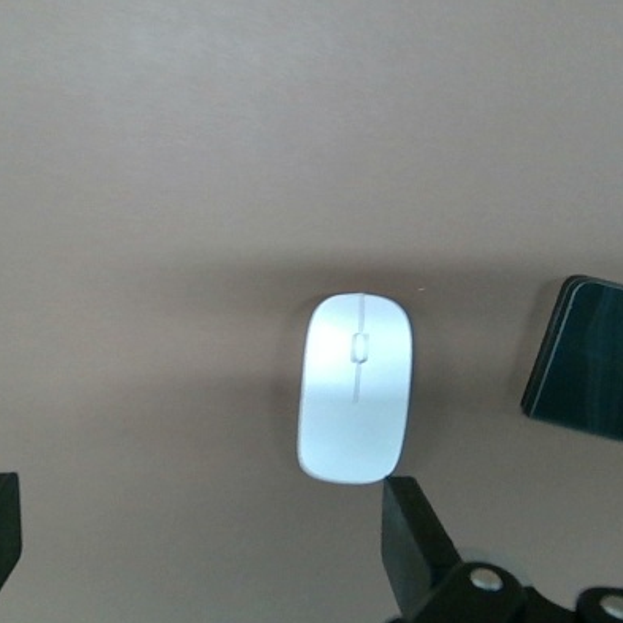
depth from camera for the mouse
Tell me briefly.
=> Estimated at 33.5 cm.
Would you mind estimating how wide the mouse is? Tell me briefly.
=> Best guess: 5.8 cm.
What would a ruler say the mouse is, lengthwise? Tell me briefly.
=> About 11.1 cm.
